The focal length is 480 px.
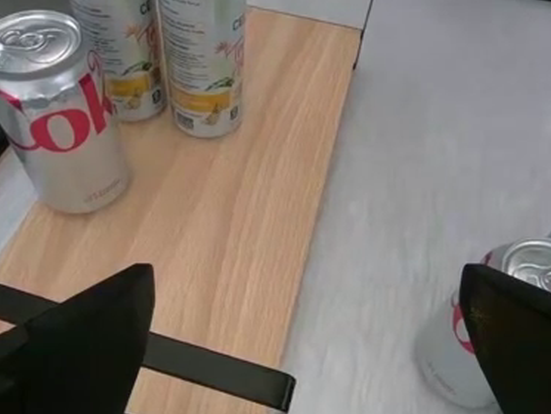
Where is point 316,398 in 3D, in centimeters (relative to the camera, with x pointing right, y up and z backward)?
(2.7, -12.5, -31.4)

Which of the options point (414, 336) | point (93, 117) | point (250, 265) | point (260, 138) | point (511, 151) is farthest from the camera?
point (511, 151)

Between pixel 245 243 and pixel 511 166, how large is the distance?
0.922 ft

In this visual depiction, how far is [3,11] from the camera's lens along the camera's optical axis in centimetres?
189.8

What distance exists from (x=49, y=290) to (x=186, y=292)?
0.086 metres

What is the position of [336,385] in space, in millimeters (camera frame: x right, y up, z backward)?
(40, -118, -320)

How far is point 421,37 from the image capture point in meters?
0.564

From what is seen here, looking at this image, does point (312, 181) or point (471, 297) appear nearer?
point (471, 297)

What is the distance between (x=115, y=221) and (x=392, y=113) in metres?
0.295

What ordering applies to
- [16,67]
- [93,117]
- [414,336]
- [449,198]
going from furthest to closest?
[449,198], [414,336], [93,117], [16,67]

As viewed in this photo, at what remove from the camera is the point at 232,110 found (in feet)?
1.204

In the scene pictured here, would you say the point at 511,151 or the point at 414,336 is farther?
the point at 511,151

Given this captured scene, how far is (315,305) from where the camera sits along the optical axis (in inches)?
13.90

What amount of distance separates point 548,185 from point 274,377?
0.399 metres

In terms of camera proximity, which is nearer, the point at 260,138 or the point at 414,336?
the point at 414,336

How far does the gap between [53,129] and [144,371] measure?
0.468ft

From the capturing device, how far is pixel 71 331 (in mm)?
71

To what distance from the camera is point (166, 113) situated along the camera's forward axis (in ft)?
1.285

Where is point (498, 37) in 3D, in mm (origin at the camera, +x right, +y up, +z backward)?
(267, 203, -577)

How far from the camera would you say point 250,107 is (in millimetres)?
407

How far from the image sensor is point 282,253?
321mm

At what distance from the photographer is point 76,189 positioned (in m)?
0.303

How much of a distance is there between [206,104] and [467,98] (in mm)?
300
